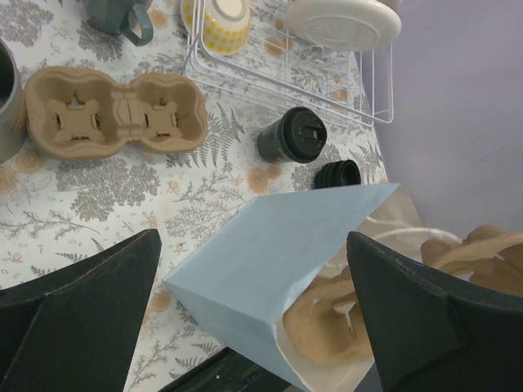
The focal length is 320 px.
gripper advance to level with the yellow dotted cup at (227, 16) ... 436 mm
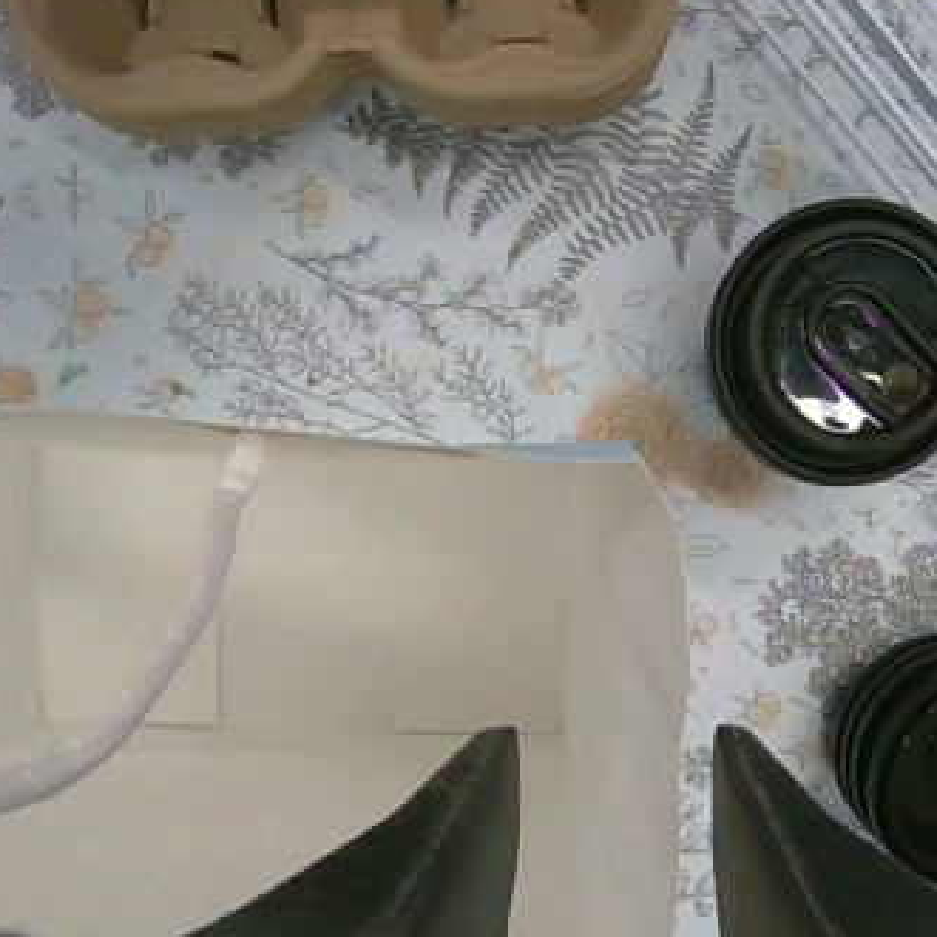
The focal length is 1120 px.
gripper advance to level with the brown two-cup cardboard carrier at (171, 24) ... 332 mm
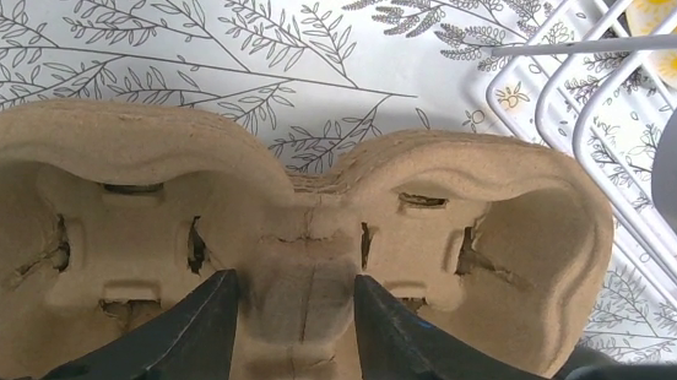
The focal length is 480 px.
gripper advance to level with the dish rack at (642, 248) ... 74 mm
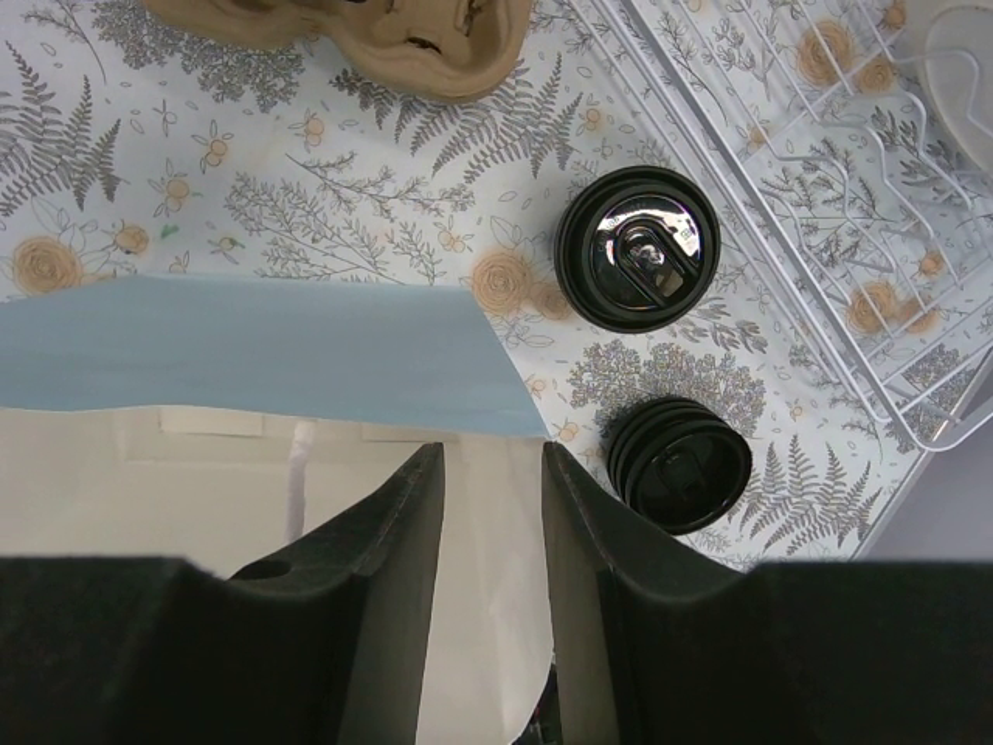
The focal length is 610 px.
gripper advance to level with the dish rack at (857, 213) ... 291 mm
